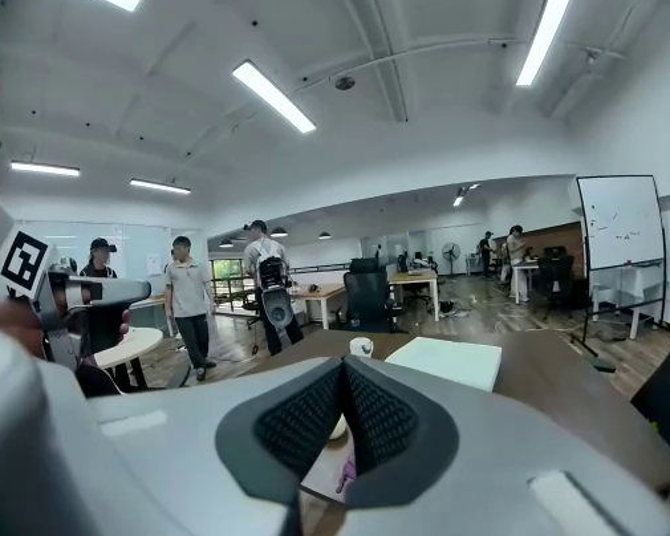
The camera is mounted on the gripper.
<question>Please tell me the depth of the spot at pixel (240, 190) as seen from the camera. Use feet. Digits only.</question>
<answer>14.3</answer>
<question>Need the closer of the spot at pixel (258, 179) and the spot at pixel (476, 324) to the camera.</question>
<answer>spot at pixel (476, 324)</answer>
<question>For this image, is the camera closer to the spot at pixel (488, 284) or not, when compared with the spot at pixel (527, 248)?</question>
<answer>no</answer>
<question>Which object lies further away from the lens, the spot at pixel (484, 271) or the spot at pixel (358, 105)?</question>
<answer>spot at pixel (484, 271)</answer>
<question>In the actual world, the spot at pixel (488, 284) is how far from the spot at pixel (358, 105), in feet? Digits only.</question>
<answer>17.1</answer>
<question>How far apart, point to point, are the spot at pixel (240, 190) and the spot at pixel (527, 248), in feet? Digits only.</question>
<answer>21.9</answer>
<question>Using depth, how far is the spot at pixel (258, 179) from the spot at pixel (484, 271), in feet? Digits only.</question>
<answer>20.5</answer>
